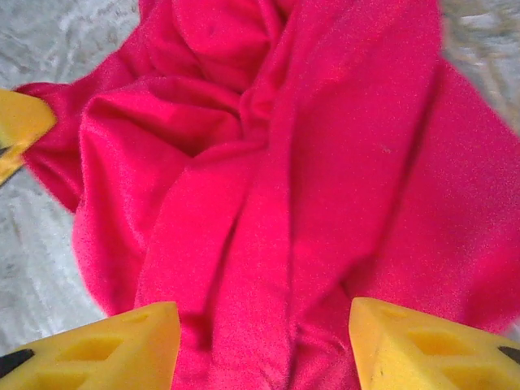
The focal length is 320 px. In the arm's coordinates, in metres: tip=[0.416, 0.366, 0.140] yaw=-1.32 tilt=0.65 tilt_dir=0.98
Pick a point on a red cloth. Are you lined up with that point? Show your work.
Red cloth: pixel (271, 162)
Going straight down, the gripper lands at: (312, 280)
Offset right in the image ≈ -0.019 m
Offset up in the image ≈ 0.052 m
Image right, in the arm's axes = (cos(yaw), sin(yaw)) = (cos(-1.32), sin(-1.32)) = (0.248, -0.969)
Image up, in the arm's axes = (-sin(yaw), cos(yaw)) = (0.969, 0.248)
Move = offset right × image right + offset up × image up = -0.019 × (0.248, -0.969) + 0.052 × (0.969, 0.248) = (0.046, 0.031) m
New position = tip + move = (0.416, 0.366) + (0.046, 0.031) = (0.462, 0.397) m
Length of the move = √(0.046² + 0.031²) = 0.055 m
Lined up (within 0.02 m)? 0.055 ≥ 0.02, so no
